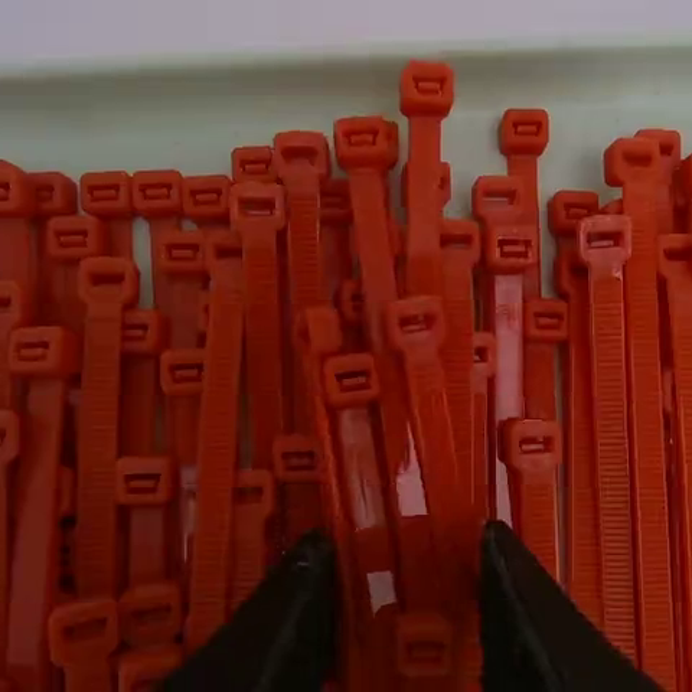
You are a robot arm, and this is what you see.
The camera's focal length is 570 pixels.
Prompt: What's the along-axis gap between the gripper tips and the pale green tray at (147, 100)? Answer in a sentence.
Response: In the gripper's forward direction, the gap from the tips to the pale green tray at (147, 100) measures 4.8 cm.

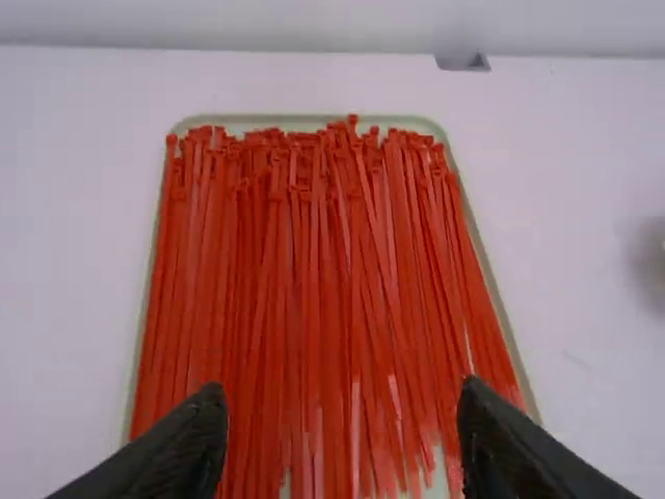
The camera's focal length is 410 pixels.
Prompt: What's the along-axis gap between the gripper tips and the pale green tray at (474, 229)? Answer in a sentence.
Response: In the gripper's forward direction, the gap from the tips to the pale green tray at (474, 229) measures 24.9 cm.

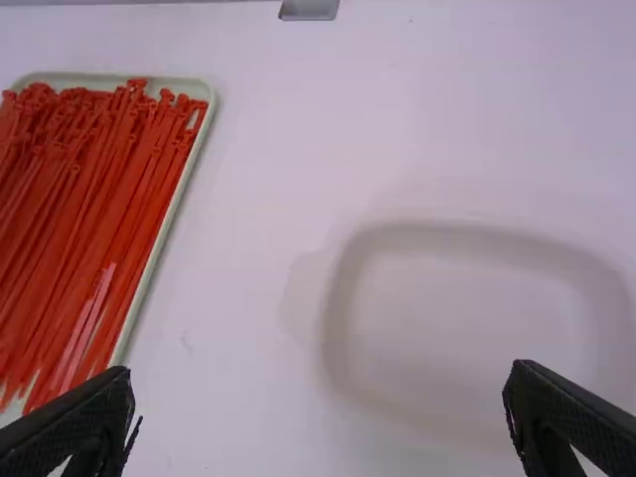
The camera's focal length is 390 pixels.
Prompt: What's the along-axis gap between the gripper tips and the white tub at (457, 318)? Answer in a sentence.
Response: In the gripper's forward direction, the gap from the tips to the white tub at (457, 318) measures 15.3 cm.

